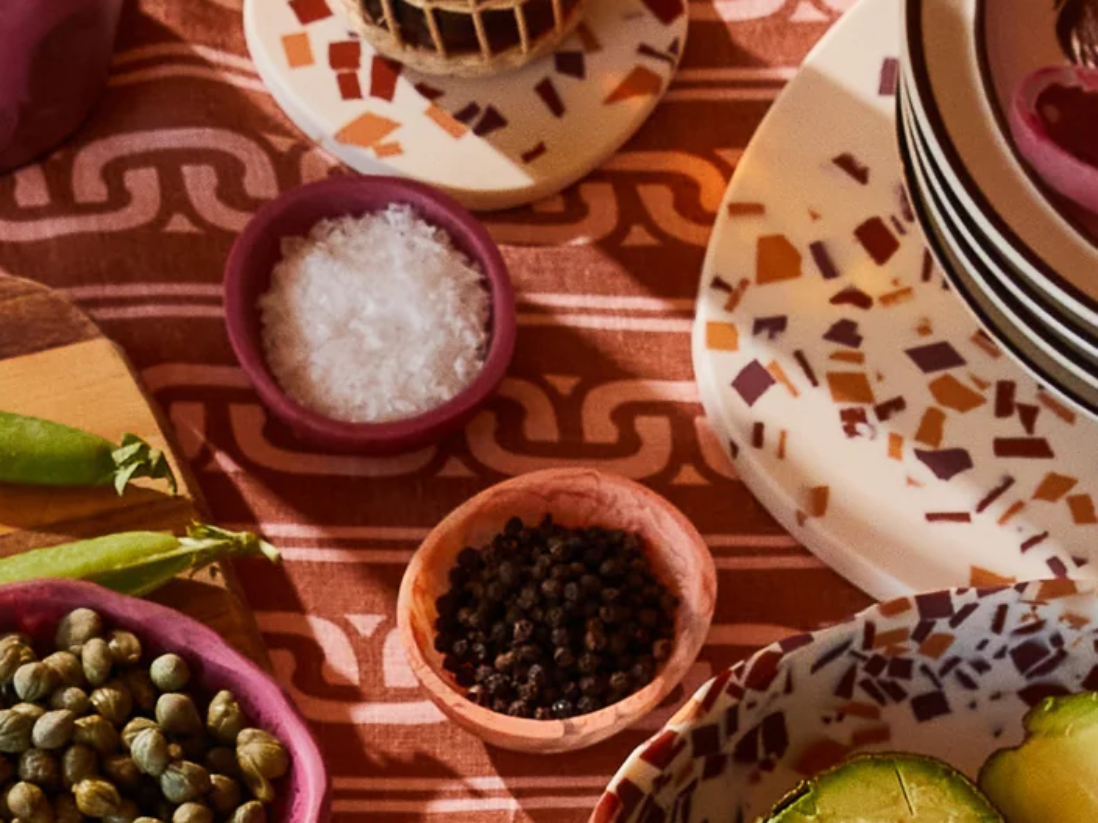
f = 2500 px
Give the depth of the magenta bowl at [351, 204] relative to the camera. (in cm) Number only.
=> 60.2
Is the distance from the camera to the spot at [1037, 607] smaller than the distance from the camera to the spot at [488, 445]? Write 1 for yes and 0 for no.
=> 1
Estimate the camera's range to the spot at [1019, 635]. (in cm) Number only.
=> 51.0
